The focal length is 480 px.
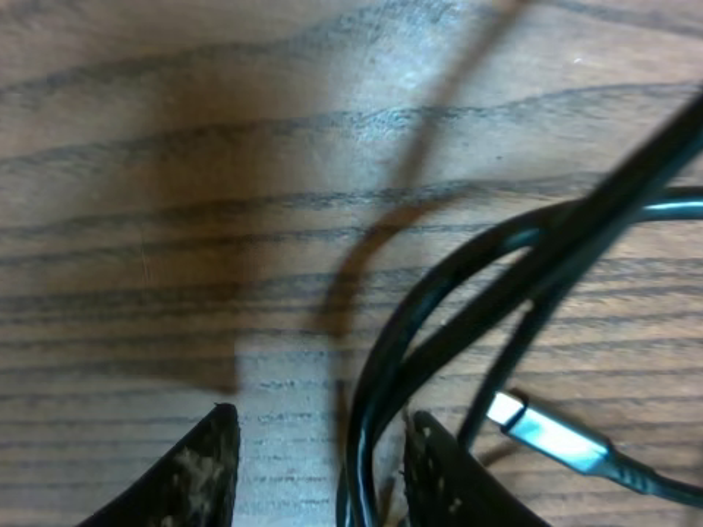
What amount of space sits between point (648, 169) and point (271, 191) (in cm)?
8.0

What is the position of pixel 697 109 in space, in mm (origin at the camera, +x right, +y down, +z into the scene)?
(73, -33, 103)

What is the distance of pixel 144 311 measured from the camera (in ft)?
0.32

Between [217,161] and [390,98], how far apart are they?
37 millimetres

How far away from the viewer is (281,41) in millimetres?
90

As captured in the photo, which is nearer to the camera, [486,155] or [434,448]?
[434,448]

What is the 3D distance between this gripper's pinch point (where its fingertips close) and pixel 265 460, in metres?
0.03

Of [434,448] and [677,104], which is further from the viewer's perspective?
[677,104]

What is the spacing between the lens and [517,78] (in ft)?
0.32

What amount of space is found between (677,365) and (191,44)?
0.13 meters

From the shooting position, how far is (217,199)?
0.10m

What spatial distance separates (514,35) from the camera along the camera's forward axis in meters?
0.10

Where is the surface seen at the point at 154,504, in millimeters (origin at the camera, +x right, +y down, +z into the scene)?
(-24, 30, 57)

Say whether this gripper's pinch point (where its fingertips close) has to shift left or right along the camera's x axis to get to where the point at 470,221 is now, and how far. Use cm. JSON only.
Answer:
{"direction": "right", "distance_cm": 3.1}

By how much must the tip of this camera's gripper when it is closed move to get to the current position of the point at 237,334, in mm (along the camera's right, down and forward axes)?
(-19, -18, 8)

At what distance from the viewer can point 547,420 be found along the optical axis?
117 millimetres

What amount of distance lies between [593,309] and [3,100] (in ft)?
0.43

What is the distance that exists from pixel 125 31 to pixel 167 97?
0.01 meters

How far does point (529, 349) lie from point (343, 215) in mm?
54

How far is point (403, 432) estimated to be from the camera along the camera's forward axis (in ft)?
0.38

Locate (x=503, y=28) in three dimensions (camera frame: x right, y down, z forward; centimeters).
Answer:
(3.0, -4.7, 9.5)

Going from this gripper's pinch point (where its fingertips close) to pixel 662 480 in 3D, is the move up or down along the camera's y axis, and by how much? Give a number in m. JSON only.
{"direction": "down", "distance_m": 0.023}

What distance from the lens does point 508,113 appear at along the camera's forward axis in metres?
0.10

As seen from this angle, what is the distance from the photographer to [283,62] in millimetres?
91
